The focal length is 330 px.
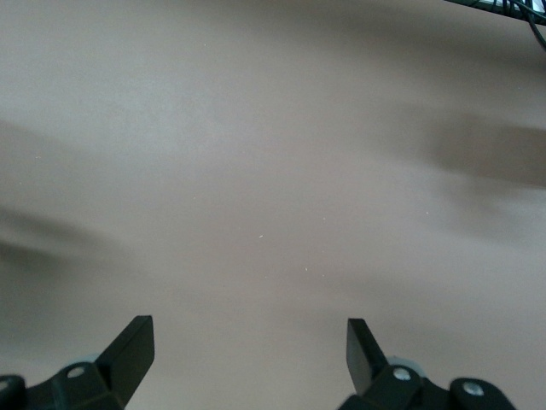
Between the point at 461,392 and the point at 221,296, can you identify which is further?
the point at 221,296

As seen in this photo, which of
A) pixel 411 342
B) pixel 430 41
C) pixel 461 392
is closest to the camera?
pixel 461 392

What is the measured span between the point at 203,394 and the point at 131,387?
20.71 inches

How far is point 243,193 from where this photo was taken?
0.552m

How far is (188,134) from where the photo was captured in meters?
0.547

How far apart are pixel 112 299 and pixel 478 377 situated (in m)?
0.649

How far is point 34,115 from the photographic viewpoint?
0.550 meters

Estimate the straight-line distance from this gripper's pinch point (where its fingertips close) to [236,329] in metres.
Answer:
0.436

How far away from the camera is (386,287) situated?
55.9cm

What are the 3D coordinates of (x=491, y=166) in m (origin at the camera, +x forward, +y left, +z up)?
(0.542, -0.359, 0.065)

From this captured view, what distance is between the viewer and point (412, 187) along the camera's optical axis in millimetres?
547

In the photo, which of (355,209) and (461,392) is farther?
(355,209)

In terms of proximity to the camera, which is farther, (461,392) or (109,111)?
(109,111)

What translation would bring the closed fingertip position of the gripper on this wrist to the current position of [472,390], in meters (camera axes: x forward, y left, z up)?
(-0.070, -0.068, 0.007)

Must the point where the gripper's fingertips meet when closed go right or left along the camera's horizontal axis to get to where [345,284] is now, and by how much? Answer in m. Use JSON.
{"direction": "right", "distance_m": 0.129}

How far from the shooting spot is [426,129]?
21.26 inches

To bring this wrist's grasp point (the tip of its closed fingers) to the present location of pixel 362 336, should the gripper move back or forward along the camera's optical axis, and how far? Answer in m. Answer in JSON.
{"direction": "back", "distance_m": 0.036}

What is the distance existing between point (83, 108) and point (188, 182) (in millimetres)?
216

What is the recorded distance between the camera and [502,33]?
20.76 inches

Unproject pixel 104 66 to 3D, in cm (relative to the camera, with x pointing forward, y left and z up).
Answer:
(54.2, 28.3, 23.2)

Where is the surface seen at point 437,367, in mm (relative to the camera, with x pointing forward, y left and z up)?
(567, -281, -280)

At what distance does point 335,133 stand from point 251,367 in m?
0.426

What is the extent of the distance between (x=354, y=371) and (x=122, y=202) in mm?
518

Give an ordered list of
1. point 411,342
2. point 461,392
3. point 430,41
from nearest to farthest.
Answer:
1. point 461,392
2. point 430,41
3. point 411,342

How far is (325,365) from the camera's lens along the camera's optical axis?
570 mm

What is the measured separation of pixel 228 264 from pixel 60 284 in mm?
297

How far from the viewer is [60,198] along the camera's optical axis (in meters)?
0.559
